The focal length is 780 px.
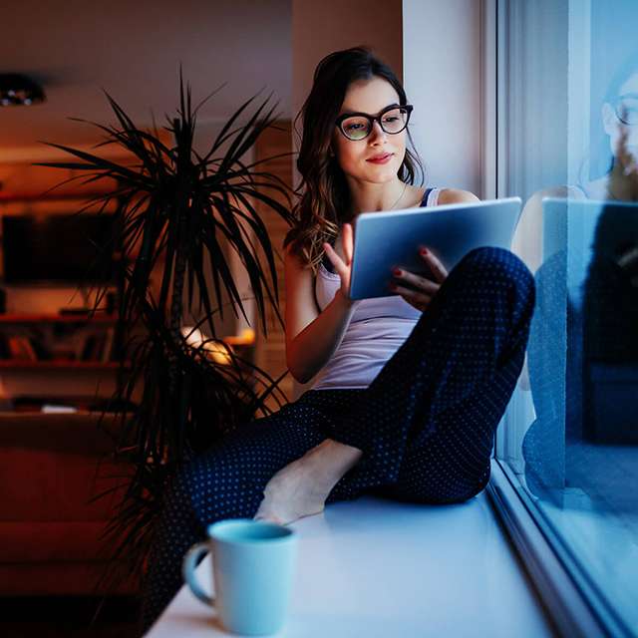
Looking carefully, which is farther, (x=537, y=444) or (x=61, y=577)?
(x=61, y=577)

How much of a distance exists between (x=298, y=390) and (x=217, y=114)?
364 cm

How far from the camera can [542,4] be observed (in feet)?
5.24

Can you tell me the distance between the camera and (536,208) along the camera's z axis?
1619 millimetres

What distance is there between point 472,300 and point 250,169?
4480 mm

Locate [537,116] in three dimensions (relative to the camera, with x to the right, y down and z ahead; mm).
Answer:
(455, -422, 1634)

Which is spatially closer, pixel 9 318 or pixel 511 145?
pixel 511 145

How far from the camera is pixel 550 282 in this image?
1.50 metres

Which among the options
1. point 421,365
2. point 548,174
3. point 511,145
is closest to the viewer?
point 421,365

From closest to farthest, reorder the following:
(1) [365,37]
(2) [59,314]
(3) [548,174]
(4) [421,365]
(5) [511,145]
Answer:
(4) [421,365] → (3) [548,174] → (5) [511,145] → (1) [365,37] → (2) [59,314]

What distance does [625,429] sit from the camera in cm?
105

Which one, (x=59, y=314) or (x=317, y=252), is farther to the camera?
(x=59, y=314)

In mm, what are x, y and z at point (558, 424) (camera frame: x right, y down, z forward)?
(440, 193, 1440)

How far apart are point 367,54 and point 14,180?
19.4ft

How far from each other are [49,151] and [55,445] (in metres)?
4.85

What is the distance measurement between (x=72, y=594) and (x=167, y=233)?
4.27 feet

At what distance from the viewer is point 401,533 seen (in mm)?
1242

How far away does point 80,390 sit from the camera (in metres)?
6.85

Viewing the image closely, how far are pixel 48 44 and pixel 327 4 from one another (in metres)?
2.28

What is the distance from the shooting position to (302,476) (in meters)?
1.27

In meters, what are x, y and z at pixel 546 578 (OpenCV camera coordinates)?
(0.30, 0.34, 1.02)

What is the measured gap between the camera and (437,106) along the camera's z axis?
1.91 m

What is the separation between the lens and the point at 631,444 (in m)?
1.03
